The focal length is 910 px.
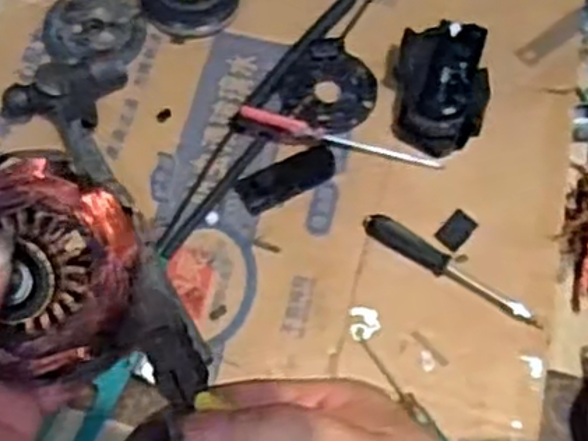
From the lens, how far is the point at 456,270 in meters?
0.84

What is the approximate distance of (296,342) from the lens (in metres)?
0.80

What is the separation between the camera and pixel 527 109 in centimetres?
89.7

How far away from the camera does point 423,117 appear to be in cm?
85.3

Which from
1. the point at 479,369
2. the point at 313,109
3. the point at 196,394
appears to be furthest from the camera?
the point at 313,109

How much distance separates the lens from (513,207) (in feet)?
2.82

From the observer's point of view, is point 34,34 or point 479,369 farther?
point 34,34

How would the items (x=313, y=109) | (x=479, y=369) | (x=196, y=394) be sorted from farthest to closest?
(x=313, y=109)
(x=479, y=369)
(x=196, y=394)

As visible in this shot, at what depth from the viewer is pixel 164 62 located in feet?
3.06

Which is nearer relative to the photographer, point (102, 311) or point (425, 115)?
point (102, 311)

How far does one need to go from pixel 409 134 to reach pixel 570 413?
0.954ft

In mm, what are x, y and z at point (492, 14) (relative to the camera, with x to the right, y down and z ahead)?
(209, -219, 972)

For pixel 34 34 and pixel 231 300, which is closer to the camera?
pixel 231 300

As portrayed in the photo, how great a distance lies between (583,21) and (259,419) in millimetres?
872

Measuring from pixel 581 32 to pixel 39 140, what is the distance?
574mm

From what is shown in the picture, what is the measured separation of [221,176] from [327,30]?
0.20 metres

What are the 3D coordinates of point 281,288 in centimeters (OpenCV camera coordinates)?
(-1.2, 6.0, 82.6)

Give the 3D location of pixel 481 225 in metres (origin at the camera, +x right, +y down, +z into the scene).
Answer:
(0.171, 0.004, 0.854)

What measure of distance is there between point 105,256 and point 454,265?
0.58m

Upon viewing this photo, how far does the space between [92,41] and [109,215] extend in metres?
0.67

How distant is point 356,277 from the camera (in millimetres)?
834

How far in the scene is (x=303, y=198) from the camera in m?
0.87

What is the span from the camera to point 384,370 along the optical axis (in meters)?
0.80
